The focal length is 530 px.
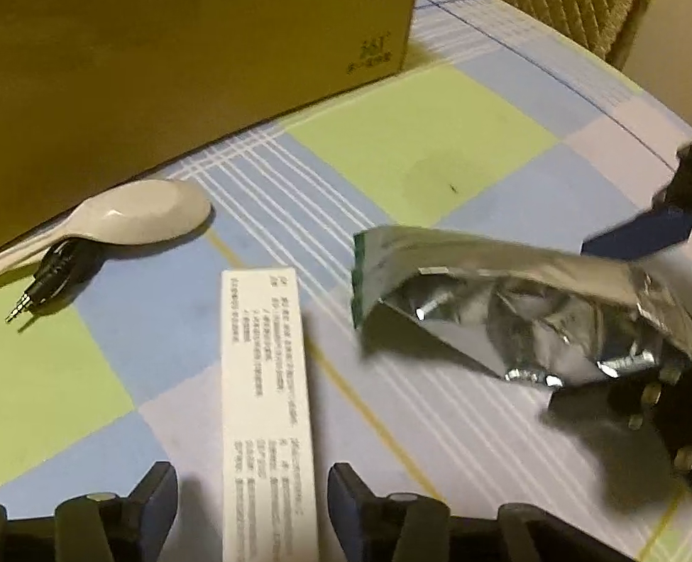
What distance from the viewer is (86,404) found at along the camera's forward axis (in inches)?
7.25

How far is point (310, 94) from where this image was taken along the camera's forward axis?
299 millimetres

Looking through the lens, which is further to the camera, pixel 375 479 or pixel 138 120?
pixel 138 120

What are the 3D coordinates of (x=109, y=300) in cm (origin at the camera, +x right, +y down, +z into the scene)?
(-10.2, 0.7, 21.3)

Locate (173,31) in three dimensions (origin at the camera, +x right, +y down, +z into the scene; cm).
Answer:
(-7.1, -11.2, 20.7)

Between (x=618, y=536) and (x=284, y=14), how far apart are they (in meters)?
0.279

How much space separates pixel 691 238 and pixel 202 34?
0.305 m

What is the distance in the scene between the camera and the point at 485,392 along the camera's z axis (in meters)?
0.209

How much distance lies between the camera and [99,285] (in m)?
0.217

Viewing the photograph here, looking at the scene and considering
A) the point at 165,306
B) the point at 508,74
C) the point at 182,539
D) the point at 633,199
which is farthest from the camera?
the point at 508,74

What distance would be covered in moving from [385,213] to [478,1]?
0.315m

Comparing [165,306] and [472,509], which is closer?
[472,509]

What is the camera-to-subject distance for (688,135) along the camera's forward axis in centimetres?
36.5

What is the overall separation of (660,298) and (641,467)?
85 millimetres

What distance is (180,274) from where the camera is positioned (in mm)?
226

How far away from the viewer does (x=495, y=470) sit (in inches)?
7.46

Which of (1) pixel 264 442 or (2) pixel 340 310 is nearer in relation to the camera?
(1) pixel 264 442

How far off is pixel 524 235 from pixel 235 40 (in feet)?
0.563

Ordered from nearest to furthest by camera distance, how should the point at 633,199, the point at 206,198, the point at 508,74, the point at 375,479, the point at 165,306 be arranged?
the point at 375,479
the point at 165,306
the point at 206,198
the point at 633,199
the point at 508,74

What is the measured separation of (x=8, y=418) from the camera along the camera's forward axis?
0.574 ft

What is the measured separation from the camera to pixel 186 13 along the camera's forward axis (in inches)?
8.02

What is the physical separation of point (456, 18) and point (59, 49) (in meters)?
0.339

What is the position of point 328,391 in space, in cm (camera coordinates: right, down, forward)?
(-0.6, 4.2, 20.1)
